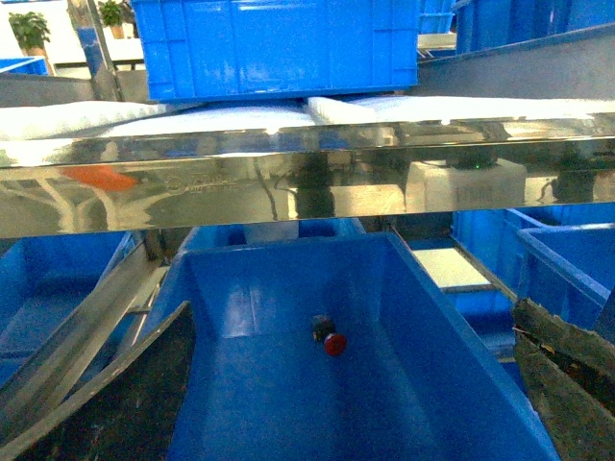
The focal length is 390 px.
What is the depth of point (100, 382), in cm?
7.5
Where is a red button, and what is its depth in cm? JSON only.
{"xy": [336, 341], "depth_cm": 61.2}
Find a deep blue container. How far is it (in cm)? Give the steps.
Pixel: (225, 50)
Edge pixels: (144, 50), (415, 50)
Span in the image = 415 - 144 = 271 px
Real span: about 38.3 cm
Distance from the camera = focal length * real span / span in the image = 390 * 38.3 / 271 = 55.1 cm
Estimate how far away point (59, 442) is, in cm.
6.2
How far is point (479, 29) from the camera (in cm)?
98.3
